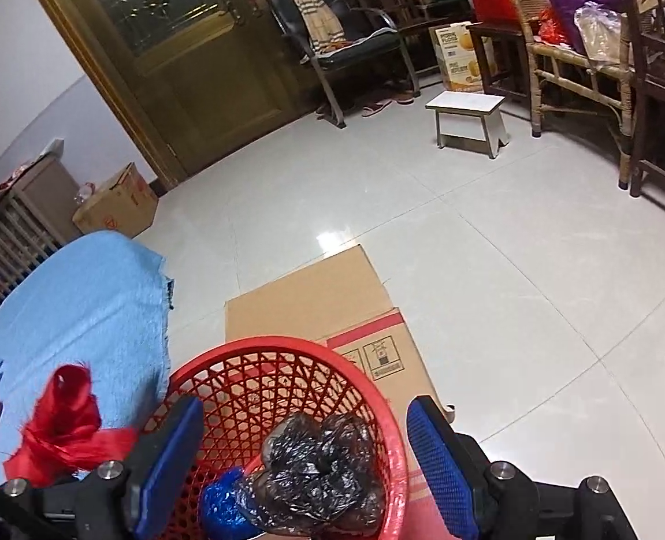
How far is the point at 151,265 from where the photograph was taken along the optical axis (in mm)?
382

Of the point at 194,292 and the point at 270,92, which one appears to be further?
the point at 270,92

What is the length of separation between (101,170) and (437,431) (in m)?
2.768

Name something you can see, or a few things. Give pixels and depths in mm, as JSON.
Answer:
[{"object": "black plastic bag", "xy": [320, 475], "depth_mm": 217}, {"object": "blue bag", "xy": [222, 509], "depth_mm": 240}, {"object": "basket", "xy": [389, 417], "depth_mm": 198}]

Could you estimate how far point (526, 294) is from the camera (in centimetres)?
84.7

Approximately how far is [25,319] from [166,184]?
2.197 m

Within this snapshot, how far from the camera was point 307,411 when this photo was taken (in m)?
0.308

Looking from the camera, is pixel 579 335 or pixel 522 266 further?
pixel 522 266

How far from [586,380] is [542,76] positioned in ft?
3.774

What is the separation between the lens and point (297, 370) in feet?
0.907

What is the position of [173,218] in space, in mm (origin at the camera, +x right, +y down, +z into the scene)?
(-980, -340, 2045)

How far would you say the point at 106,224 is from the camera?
1946 mm

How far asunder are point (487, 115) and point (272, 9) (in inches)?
63.72

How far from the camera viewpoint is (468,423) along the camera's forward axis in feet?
2.244

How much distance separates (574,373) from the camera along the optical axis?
654 millimetres

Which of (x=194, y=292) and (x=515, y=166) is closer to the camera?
(x=515, y=166)

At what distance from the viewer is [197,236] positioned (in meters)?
1.731

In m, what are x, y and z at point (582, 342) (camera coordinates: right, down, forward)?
(0.606, 0.156, 0.692)
